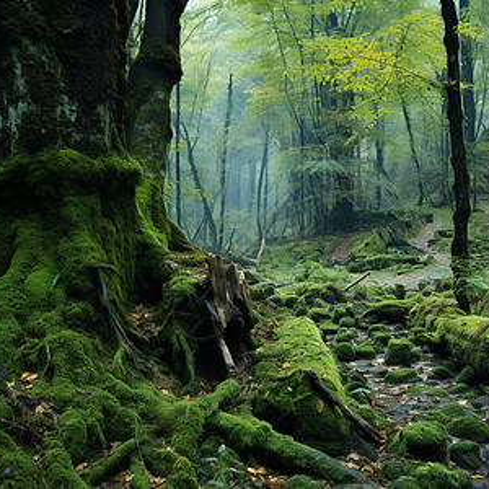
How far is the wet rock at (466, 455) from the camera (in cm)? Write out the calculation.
Edges: (449, 455), (481, 455)
Physical size ~ 26.5 cm
Size in the image = 481 - 449 = 32 px
Focal length ~ 420 px
Depth = focal length * physical size / size in the image = 420 * 26.5 / 32 = 347.8 cm
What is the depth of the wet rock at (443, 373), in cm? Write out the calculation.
Edges: (428, 375), (454, 375)
Physical size ~ 35.7 cm
Size in the image = 454 - 428 = 26 px
Depth = focal length * physical size / size in the image = 420 * 35.7 / 26 = 576.7 cm
